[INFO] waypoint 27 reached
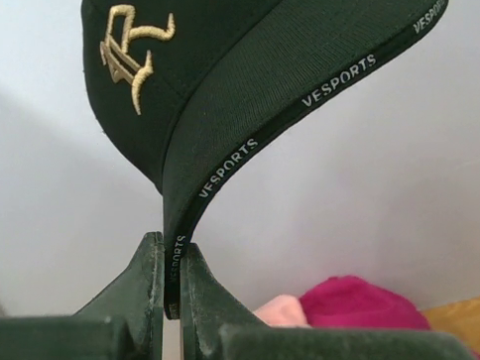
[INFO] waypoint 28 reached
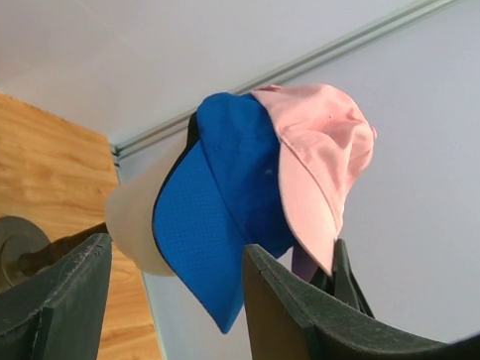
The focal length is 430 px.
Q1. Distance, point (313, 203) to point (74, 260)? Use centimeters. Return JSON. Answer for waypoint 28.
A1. {"estimate_cm": 29.2}

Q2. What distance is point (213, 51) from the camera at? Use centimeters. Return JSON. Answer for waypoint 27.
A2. {"estimate_cm": 14.6}

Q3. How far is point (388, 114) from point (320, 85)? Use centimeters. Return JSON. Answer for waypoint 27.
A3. {"estimate_cm": 52.7}

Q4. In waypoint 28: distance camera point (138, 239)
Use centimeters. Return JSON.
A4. {"estimate_cm": 41.6}

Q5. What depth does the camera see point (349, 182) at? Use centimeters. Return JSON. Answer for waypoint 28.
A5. {"estimate_cm": 43.4}

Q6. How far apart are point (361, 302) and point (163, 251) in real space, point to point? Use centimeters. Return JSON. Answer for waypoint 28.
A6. {"estimate_cm": 16.1}

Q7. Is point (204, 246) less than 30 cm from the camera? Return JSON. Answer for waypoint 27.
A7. {"estimate": false}

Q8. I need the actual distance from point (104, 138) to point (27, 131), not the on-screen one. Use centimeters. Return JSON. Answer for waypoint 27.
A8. {"estimate_cm": 11.3}

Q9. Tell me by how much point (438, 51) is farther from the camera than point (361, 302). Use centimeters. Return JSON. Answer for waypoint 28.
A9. {"estimate_cm": 54.3}

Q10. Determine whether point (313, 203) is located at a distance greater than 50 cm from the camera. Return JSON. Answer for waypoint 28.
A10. {"estimate": false}

